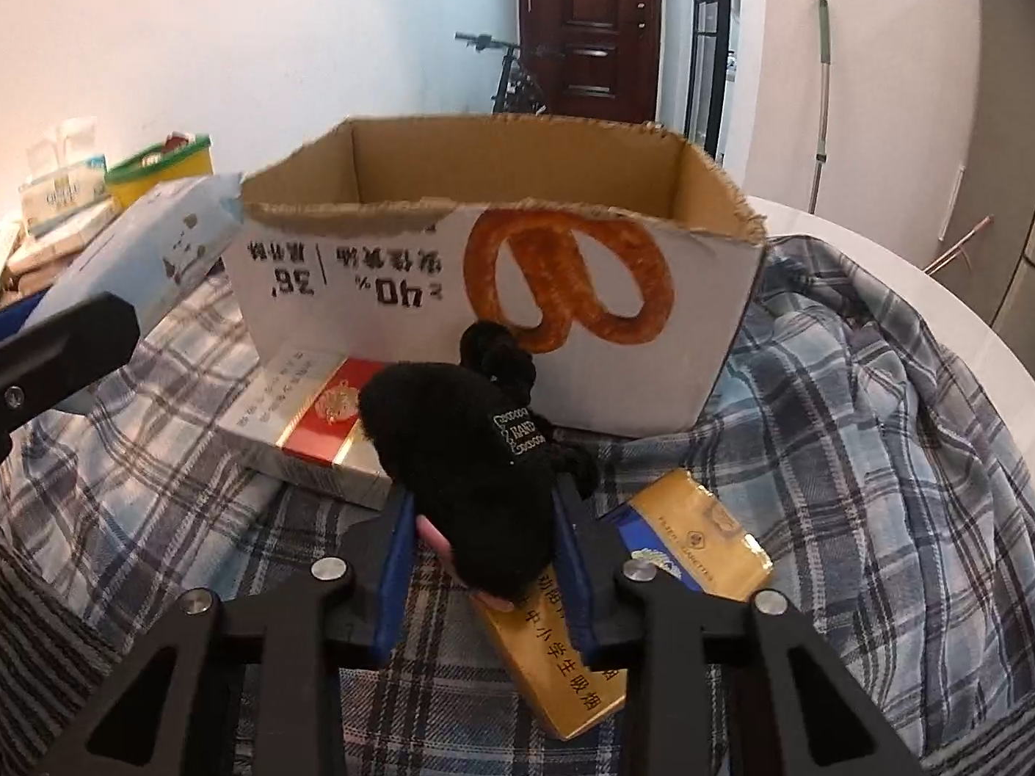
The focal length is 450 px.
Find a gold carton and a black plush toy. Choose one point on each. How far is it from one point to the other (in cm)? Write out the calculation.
Gold carton: pixel (676, 526), depth ≈ 12.7 cm
Black plush toy: pixel (456, 433), depth ≈ 11.1 cm
Difference across the image ≈ 7.6 cm
Depth difference = 12.7 - 11.1 = 1.6 cm
Total distance = √(difference across the image² + depth difference²) = √(7.6² + 1.6²) = 7.8 cm
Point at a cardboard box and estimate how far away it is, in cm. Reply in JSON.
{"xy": [293, 426], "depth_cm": 15.5}
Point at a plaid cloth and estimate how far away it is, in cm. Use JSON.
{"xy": [855, 446], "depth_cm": 12.9}
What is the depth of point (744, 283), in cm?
11.8
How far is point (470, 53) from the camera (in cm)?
210.5
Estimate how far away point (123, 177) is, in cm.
33.0
